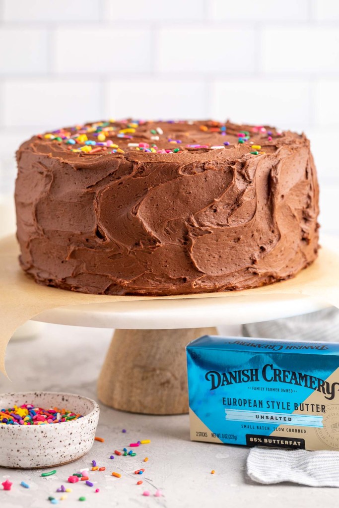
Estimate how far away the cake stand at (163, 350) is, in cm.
100.0
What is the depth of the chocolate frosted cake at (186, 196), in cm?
94.6
